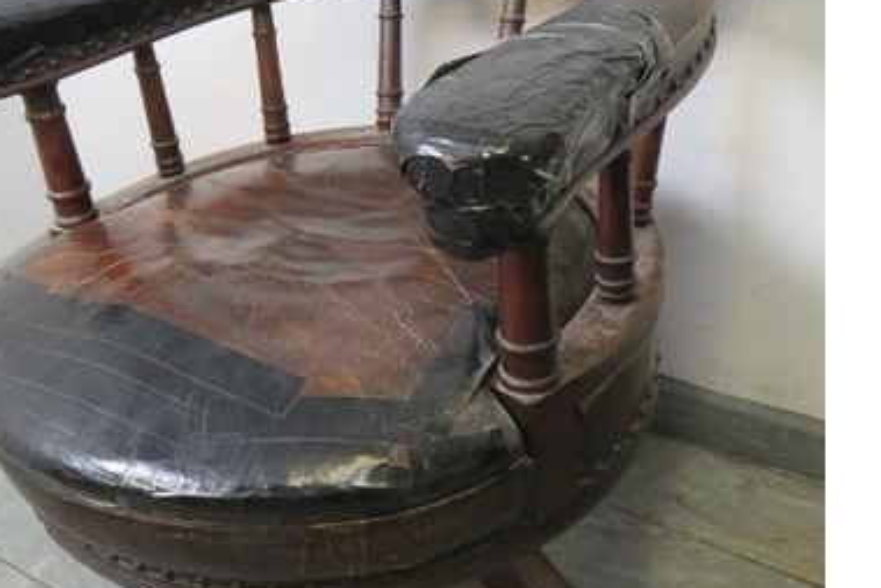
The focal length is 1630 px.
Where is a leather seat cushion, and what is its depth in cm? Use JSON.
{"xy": [252, 345], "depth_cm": 124.2}
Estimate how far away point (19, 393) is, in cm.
125.2
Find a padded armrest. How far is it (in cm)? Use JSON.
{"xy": [89, 8], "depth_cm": 138.5}
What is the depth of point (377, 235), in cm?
138.1
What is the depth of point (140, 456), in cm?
118.0
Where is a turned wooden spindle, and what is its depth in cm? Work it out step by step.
Location: (526, 324)
Edges: (526, 400), (528, 242)
Size in pixels = sqrt((528 - 526)**2 + (400 - 242)**2) = 158 px
Physical size ~ 11.0 cm
Distance from the camera = focal length * physical size / size in pixels = 1630 * 11.0 / 158 = 113.5 cm
